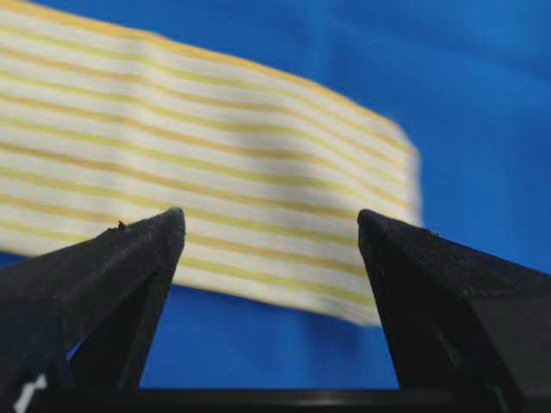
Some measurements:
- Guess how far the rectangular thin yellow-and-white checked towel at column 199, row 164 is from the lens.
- About 294 mm.
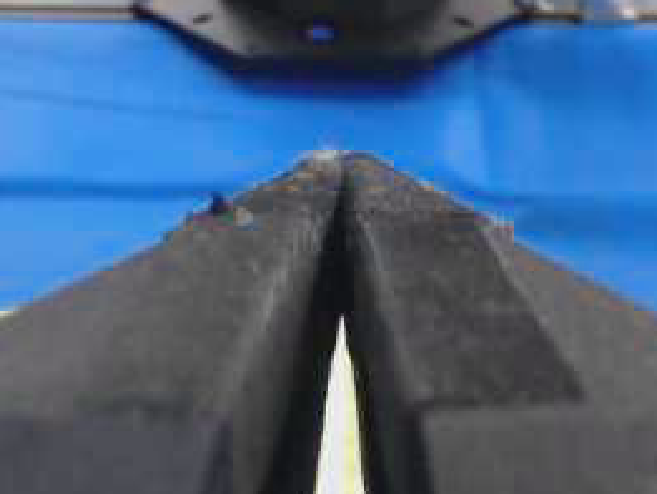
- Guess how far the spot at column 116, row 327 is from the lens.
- About 96 mm.
